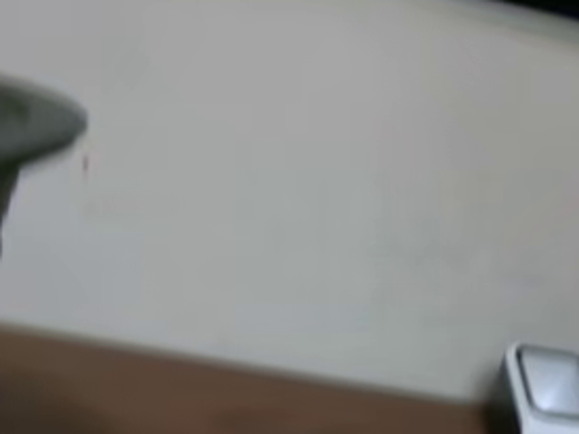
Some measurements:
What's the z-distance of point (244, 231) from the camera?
It's roughly 629 millimeters from the lens.
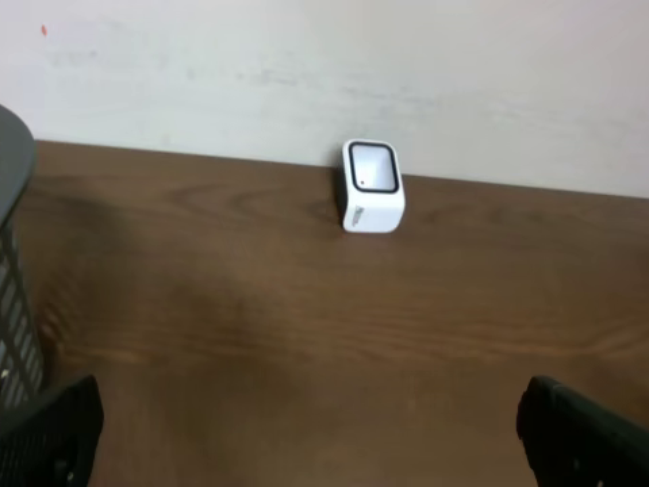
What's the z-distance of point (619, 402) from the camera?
It's roughly 577 millimeters from the lens.
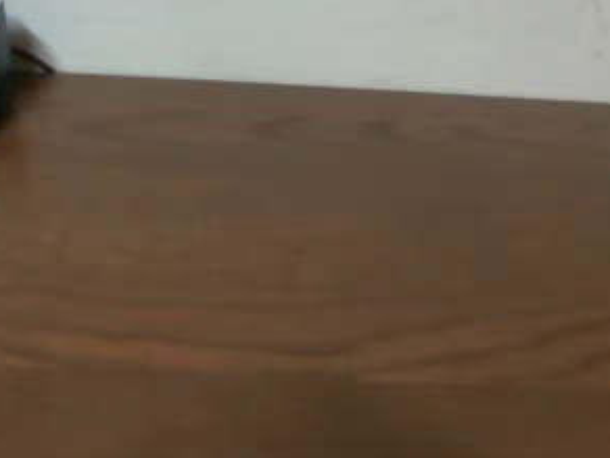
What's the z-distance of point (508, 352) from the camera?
It's roughly 340 millimeters from the lens.
